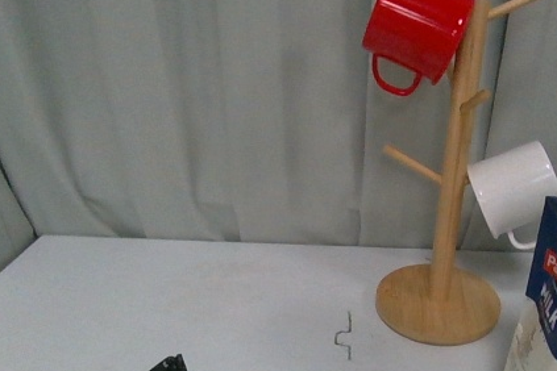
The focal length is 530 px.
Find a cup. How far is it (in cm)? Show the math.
Pixel: (419, 19)
Edges: (370, 19), (454, 50)
Span in pixels = √((454 − 370)² + (50 − 19)²) = 90 px
True span ≈ 6.5 cm
Distance from the camera = focal length × true span ÷ span in pixels = 530 × 6.5 ÷ 90 = 38.3 cm
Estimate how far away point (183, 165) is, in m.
0.571
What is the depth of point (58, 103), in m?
0.546
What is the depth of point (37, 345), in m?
0.487
